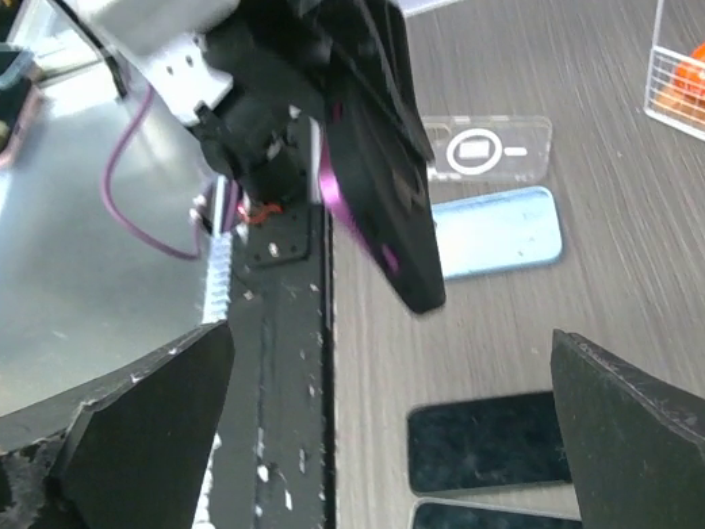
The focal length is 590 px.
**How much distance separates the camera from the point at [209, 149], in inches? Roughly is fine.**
Looks like 22 inches.

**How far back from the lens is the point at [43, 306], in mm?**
The point at [43, 306] sits about 695 millimetres away.

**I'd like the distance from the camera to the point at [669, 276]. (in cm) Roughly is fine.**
Approximately 46 centimetres.

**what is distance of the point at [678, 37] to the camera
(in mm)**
Its depth is about 572 millimetres.

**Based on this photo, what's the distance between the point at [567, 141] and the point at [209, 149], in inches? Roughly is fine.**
Close to 13 inches.

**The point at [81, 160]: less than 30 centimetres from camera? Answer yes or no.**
No

